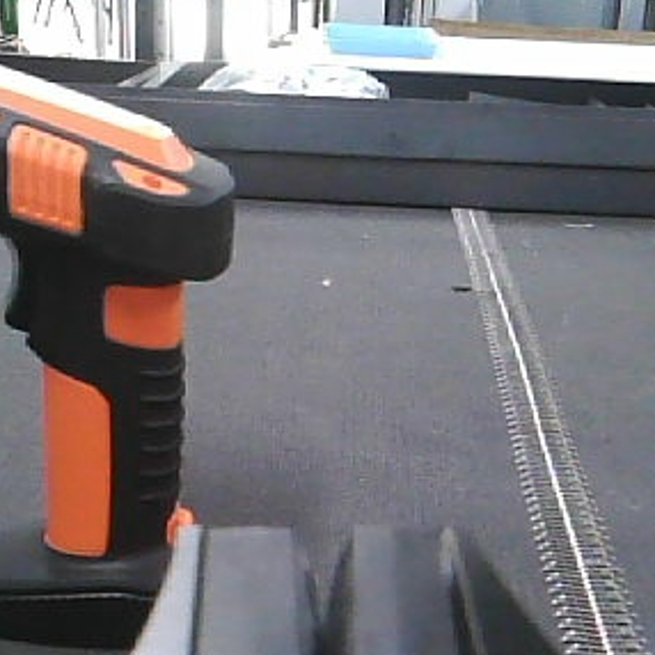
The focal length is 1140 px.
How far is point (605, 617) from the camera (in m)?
0.401
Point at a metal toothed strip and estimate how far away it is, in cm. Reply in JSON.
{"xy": [550, 454], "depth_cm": 51.8}
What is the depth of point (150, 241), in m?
0.320
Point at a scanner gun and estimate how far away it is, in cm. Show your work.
Position in the image: (85, 344)
Edges: (57, 85), (57, 642)
Size in pixels = 642 - 85 = 557 px
Real size: about 17.8 cm
Depth = focal length * real size / size in pixels = 1140 * 17.8 / 557 = 36.4 cm
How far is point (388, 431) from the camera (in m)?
0.533
